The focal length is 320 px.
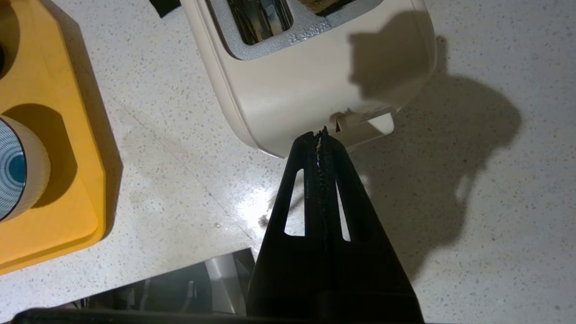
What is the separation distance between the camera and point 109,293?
362 mm

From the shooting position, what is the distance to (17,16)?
367 mm

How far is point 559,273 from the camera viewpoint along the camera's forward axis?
323mm

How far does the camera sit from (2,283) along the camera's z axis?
369 mm

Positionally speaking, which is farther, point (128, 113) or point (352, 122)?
point (128, 113)

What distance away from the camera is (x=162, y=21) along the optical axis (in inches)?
13.95

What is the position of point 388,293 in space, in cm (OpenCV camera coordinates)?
(2.2, 2.9, 7.0)

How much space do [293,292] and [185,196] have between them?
308 mm

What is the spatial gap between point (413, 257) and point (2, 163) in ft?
1.50

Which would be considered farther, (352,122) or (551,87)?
(551,87)

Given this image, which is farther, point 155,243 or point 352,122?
point 155,243

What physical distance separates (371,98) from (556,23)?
28.2cm

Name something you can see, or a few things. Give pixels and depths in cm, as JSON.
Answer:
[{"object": "lever", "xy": [367, 124], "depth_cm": 18.6}]

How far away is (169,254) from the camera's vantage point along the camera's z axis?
0.36m

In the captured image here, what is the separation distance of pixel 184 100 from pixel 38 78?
0.18 m

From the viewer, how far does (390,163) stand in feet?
1.10

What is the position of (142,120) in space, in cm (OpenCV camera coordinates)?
(-17.0, -4.9, 35.8)

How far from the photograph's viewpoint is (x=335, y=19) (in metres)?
0.17
